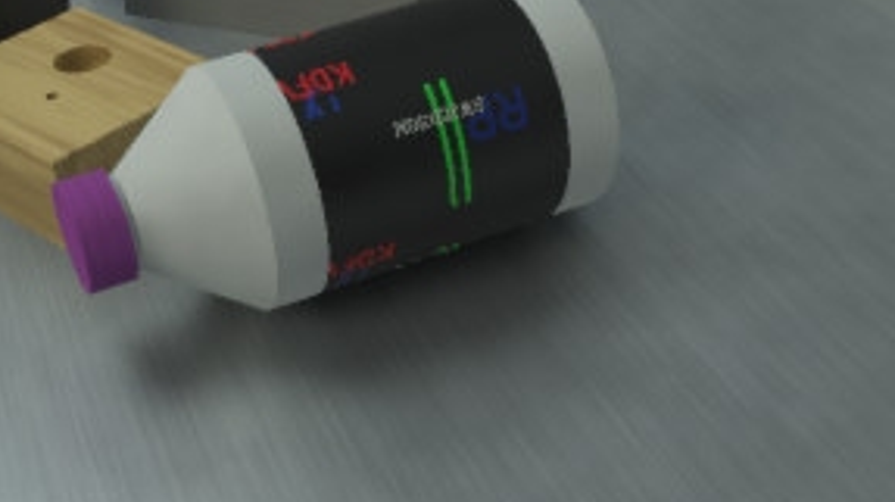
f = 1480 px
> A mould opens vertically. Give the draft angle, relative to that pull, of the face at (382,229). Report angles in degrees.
8
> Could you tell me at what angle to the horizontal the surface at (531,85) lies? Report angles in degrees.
54
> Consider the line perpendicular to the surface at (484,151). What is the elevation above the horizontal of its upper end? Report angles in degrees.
15
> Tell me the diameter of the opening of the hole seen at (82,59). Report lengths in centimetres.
2
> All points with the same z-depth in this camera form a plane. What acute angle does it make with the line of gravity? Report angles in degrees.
34
